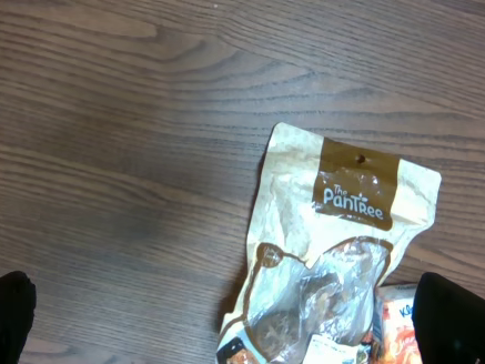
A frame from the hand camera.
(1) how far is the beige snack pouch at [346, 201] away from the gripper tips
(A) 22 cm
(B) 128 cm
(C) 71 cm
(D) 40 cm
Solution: A
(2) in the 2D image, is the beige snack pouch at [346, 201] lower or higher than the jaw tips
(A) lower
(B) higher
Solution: B
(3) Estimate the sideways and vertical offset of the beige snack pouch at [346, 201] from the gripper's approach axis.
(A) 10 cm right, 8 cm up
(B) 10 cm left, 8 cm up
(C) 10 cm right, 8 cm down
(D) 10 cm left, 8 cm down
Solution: C
